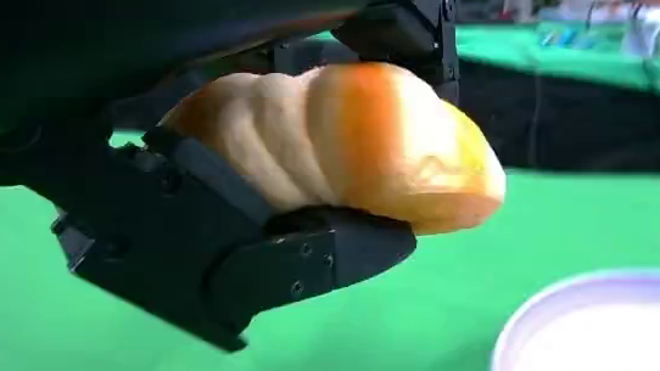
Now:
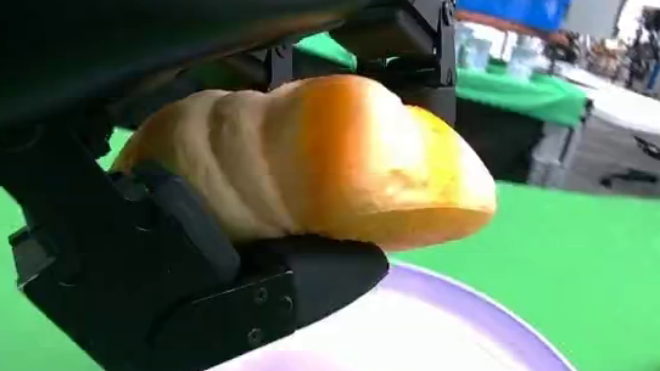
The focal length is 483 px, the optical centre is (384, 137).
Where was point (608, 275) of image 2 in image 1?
out of view
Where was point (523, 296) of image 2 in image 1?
out of view
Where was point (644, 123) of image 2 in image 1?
out of view
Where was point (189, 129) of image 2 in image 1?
moved
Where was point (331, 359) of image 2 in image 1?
out of view
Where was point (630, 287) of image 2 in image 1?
out of view
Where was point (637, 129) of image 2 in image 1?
out of view
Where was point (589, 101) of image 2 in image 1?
out of view
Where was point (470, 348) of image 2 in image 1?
out of view
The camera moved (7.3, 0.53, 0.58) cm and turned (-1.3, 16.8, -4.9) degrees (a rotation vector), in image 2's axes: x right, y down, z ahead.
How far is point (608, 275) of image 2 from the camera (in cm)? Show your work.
Match in image 1: out of view, so can't triangulate
Depth by eye ≈ 38.1 cm
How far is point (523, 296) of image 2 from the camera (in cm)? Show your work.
Match in image 1: out of view, so can't triangulate
Depth by eye ≈ 32.6 cm
